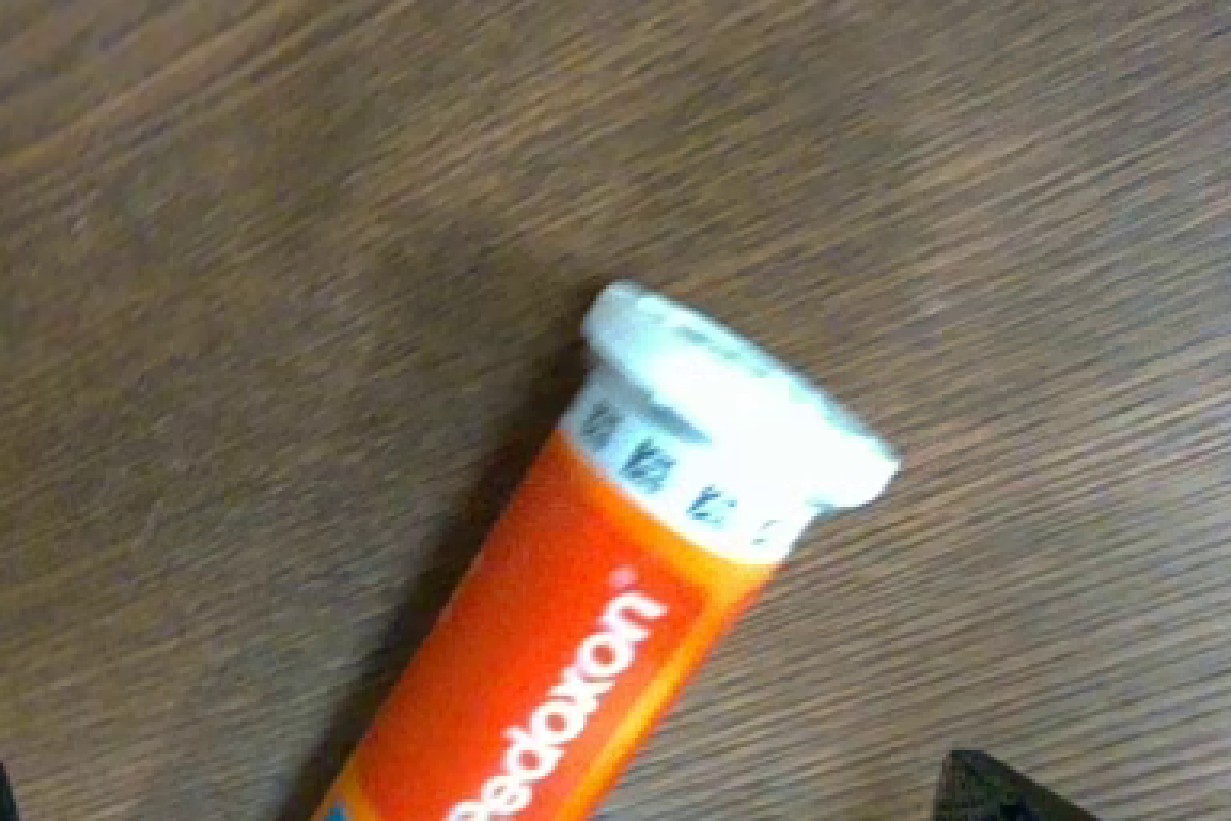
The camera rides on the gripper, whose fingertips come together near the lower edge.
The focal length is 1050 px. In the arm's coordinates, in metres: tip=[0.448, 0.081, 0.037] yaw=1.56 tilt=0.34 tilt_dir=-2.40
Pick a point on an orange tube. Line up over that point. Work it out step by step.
Orange tube: pixel (655, 517)
Spot straight below the gripper: (508, 738)
Offset right in the picture: about 0.015 m
Offset up in the picture: about 0.025 m
Picture right, in the arm's axes = (cos(yaw), sin(yaw)) = (cos(1.56), sin(1.56)) = (0.011, 1.000)
Picture up, in the arm's axes = (-sin(yaw), cos(yaw)) = (-1.000, 0.011)
Move = offset right * picture right + offset up * picture up = 0.015 * (0.011, 1.000) + 0.025 * (-1.000, 0.011) = (-0.025, 0.015) m
Target = tip + move = (0.448, 0.081) + (-0.025, 0.015) = (0.423, 0.096) m
Length of the move = sqrt((-0.025)^2 + 0.015^2) = 0.029 m
Lined up before moving (within 0.02 m)? 0.029 >= 0.02, so no
